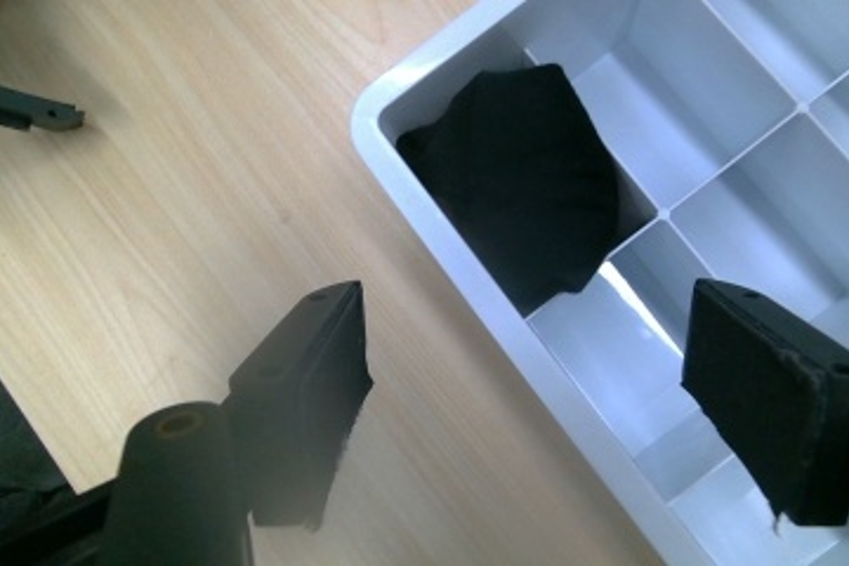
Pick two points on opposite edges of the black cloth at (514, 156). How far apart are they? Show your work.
Real span ≈ 7.3 cm
Edges: (465, 91), (598, 268)
Span in the image = √((598 - 465)² + (268 - 91)²) = 221 px
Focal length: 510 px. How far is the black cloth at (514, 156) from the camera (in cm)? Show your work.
Distance = focal length · real span / span in the image = 510 · 7.3 / 221 = 16.8 cm
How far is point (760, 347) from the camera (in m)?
0.078
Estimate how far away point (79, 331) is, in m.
0.236
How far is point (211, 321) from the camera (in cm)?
23.2
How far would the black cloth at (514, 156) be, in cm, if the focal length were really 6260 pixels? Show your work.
Distance = focal length · real span / span in the image = 6260 · 7.3 / 221 = 206.8 cm
